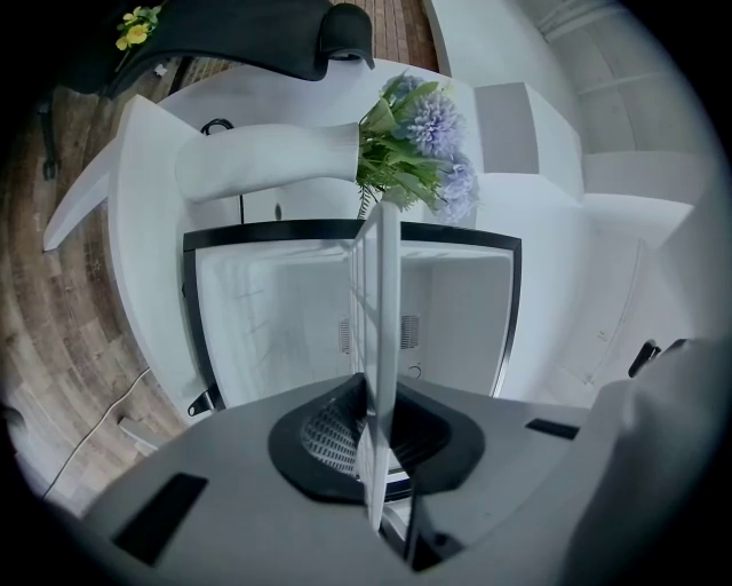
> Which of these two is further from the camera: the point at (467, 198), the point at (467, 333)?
point at (467, 333)
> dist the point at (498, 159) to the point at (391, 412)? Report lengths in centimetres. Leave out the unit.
77.7
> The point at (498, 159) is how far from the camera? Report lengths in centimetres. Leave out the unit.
43.5
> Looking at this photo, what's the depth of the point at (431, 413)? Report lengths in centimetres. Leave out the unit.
6.0
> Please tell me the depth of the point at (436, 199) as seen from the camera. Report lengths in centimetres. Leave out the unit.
15.8
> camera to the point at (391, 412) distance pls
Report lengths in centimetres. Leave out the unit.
7.8
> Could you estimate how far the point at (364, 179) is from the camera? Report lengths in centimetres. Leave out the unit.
19.8
